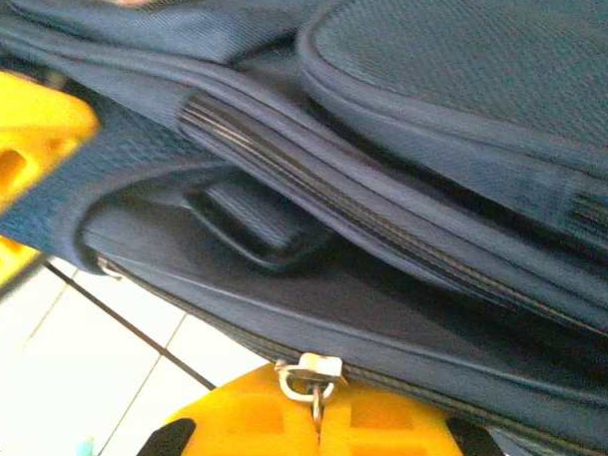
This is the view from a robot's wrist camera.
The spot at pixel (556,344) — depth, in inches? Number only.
2.5
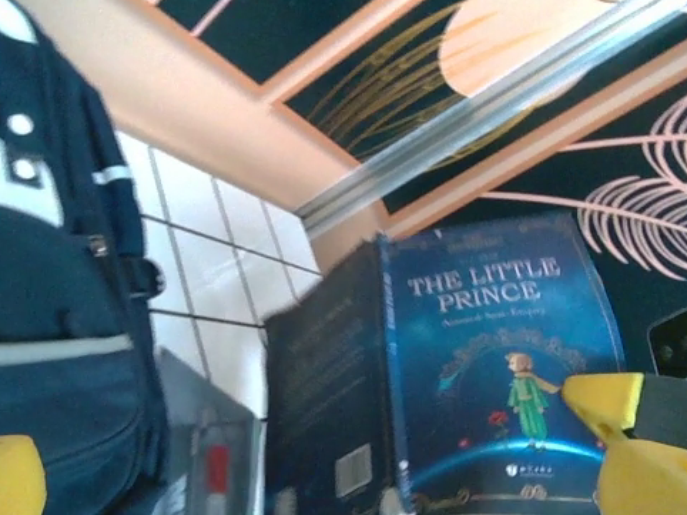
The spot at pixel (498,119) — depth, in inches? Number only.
31.1
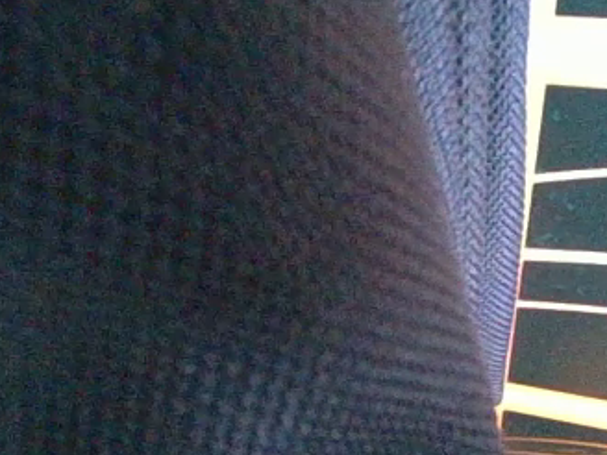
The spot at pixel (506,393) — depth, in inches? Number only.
26.0
